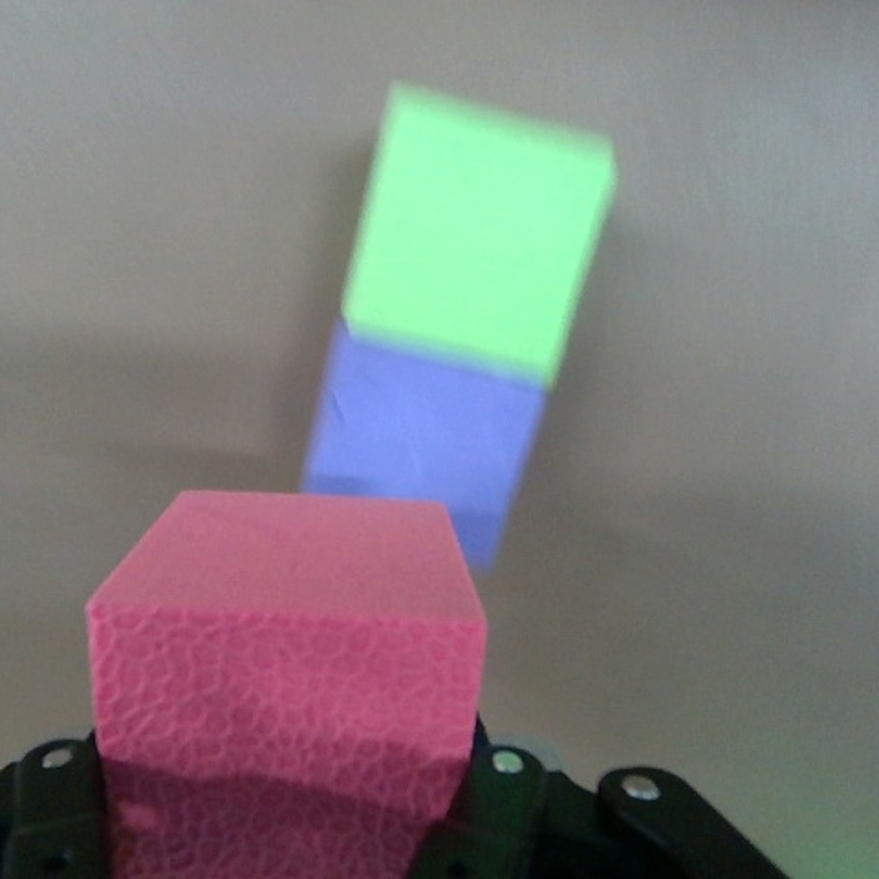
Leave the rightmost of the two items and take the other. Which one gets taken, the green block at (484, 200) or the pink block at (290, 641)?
the pink block

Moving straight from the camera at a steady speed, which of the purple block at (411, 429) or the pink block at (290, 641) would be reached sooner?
the pink block

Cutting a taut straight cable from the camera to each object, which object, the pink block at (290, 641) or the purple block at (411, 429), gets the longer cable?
the purple block

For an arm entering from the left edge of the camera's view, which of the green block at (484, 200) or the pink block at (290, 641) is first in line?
the pink block

